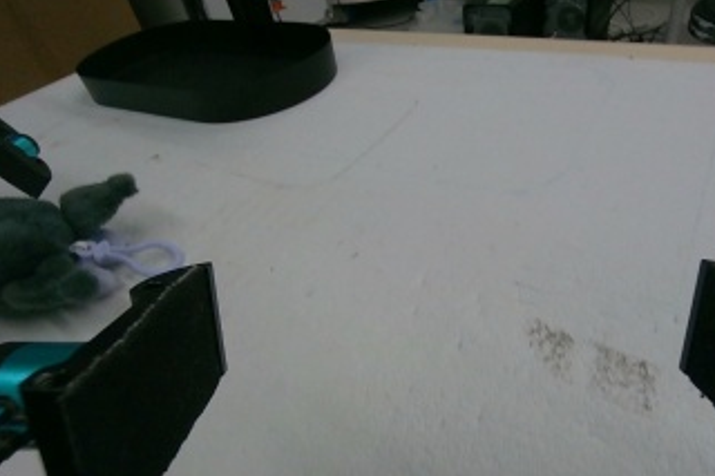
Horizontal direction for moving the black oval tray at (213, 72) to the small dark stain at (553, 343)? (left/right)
Right
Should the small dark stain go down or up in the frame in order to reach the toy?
Up
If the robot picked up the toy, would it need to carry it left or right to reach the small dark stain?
Right
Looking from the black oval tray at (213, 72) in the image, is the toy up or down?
Down
